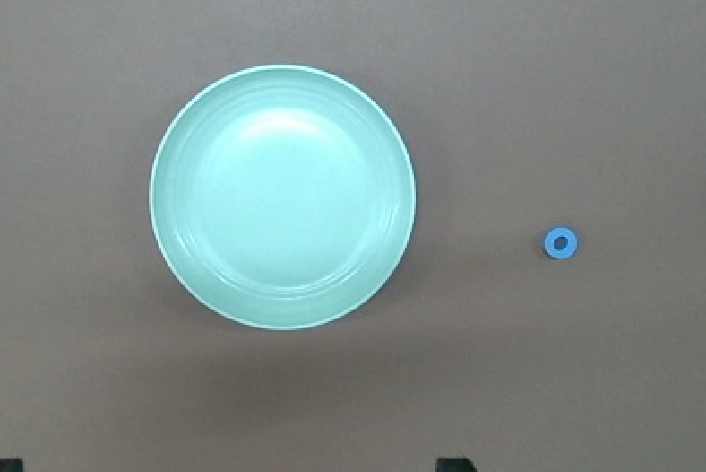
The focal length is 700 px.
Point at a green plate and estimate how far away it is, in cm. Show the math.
Location: (282, 198)
Edges: (149, 198), (416, 198)
Span in pixels = 416 - 149 = 267 px
Real span ≈ 19.8 cm
Depth = focal length × real span / span in pixels = 700 × 19.8 / 267 = 51.9 cm
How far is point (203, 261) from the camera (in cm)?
53.5
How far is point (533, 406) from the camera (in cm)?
55.4
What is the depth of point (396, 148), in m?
0.51
